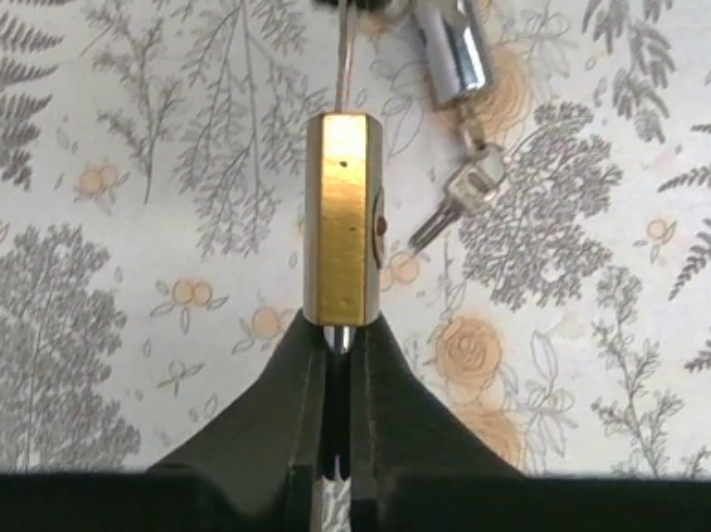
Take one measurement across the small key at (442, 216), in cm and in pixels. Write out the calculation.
Physical span ≈ 5.2 cm
Endpoints: (410, 249), (502, 157)
Apparent span = sqrt((502 - 410)^2 + (249 - 157)^2) = 130 px
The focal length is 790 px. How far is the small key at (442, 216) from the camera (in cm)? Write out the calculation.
Distance from the camera = focal length * physical span / apparent span = 790 * 5.2 / 130 = 31.6 cm
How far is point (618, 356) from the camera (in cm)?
31.4
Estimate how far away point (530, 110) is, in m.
0.320
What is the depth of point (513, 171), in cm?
32.0
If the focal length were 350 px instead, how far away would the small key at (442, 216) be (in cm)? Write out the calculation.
Distance from the camera = focal length * physical span / apparent span = 350 * 5.2 / 130 = 14.0 cm
